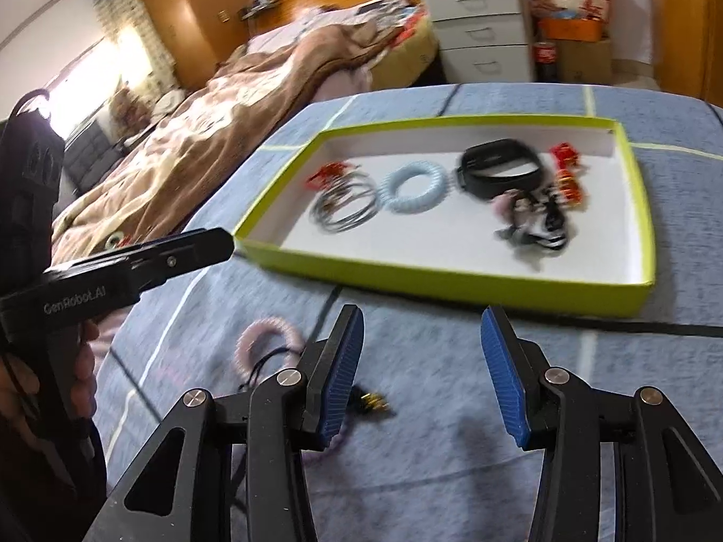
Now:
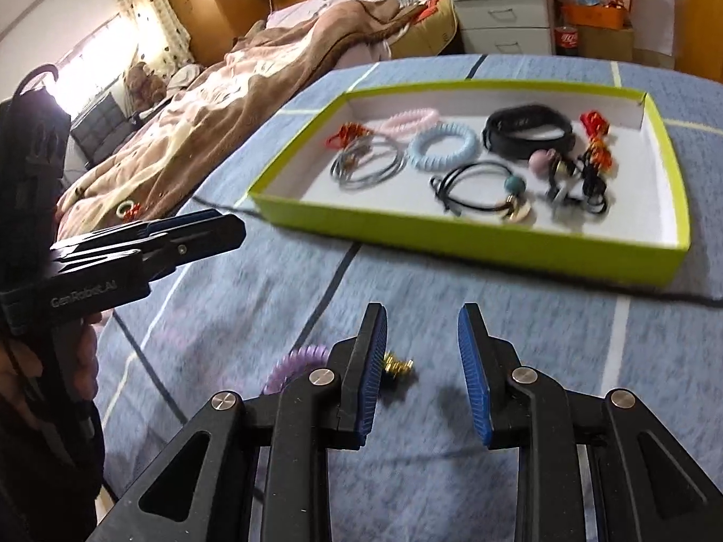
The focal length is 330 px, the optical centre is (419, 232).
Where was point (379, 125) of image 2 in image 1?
[356, 165]
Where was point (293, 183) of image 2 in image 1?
[276, 225]
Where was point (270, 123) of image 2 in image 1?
[252, 159]
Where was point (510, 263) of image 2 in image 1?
[481, 303]
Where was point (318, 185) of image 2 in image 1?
[300, 227]
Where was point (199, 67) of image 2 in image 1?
[184, 93]
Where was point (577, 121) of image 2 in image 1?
[547, 153]
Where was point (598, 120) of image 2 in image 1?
[567, 153]
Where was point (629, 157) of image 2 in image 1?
[600, 187]
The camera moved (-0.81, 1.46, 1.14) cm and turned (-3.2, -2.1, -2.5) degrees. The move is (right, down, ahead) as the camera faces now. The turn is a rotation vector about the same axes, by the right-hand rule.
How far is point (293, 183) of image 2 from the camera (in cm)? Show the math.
In image 1: (276, 225)
Lens distortion: too large to triangulate
Estimated depth ≈ 25.9 cm
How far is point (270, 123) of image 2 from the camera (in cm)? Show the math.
In image 1: (252, 159)
Lens distortion: too large to triangulate
Estimated depth ≈ 38.7 cm
